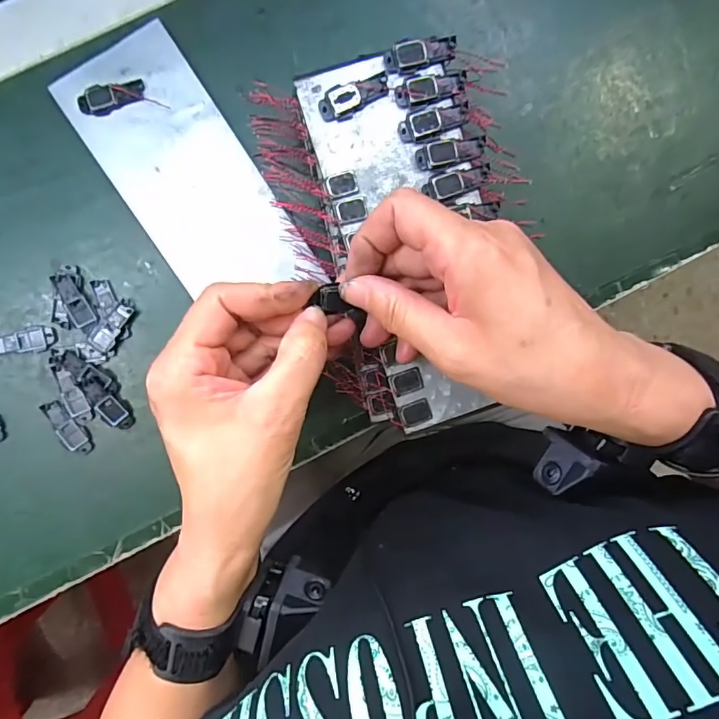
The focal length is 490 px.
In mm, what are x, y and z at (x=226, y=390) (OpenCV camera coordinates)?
(-58, 13, 215)

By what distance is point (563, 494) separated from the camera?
0.242 m

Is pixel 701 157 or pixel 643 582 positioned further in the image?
pixel 701 157

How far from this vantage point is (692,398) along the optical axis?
20.6 centimetres

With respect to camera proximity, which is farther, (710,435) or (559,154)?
(559,154)

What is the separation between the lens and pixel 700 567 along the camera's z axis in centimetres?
18.5

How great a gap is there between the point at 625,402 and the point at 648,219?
209 millimetres

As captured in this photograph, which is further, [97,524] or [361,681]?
[97,524]

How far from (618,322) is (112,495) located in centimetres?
108.5

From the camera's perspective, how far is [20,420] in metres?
0.315

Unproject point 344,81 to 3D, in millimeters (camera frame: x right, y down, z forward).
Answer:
(-8, -150, 265)

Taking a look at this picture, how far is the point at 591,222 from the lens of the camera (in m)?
0.343

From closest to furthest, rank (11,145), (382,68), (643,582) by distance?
(643,582), (382,68), (11,145)

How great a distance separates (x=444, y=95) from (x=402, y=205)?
0.104 metres

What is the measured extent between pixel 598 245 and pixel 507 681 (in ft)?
0.912

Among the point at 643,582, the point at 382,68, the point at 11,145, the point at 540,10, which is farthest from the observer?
the point at 540,10

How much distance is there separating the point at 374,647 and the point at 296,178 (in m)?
0.267

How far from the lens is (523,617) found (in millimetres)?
202

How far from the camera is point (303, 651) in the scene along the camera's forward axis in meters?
0.218

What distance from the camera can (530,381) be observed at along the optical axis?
0.198 m

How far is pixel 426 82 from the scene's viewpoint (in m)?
0.266

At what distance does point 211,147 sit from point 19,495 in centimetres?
25.5

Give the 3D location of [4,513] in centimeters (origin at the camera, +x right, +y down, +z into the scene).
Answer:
(-23.0, 9.9, 31.8)
